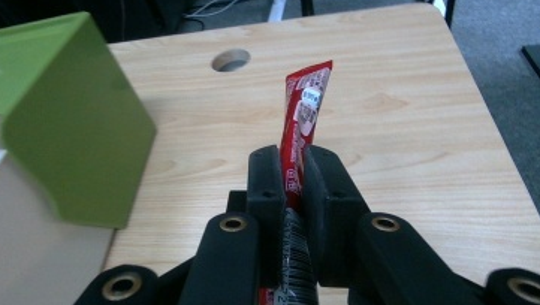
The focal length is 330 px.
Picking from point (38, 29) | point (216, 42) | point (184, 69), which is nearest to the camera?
point (38, 29)

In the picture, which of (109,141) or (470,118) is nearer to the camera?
(109,141)

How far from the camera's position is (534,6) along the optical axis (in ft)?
4.783

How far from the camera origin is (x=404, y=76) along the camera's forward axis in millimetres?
328

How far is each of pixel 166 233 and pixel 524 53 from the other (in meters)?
1.522

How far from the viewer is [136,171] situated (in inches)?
11.46

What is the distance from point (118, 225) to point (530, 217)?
0.293 metres

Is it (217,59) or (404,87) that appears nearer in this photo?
(404,87)

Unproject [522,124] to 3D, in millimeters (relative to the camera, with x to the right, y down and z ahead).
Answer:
(799, -87, 1052)

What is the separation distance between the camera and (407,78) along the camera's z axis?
32.6 centimetres

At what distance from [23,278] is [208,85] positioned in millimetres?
263

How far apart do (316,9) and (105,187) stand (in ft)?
5.623

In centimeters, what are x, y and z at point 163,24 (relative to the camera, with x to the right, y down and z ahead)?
(-54.2, -65.2, 164.7)

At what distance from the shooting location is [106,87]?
261 mm

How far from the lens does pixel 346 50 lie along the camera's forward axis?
0.378 metres

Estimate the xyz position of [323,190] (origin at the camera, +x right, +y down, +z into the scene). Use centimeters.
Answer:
(1.3, 0.9, 7.9)

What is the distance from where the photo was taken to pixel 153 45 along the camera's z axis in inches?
18.80

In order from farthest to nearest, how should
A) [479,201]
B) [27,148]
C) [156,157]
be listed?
[156,157], [479,201], [27,148]

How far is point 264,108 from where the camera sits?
0.334m

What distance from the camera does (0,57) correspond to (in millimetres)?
228

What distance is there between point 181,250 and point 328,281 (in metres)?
0.187

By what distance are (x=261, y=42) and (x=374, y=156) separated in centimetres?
23.4

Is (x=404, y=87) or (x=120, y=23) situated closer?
(x=404, y=87)
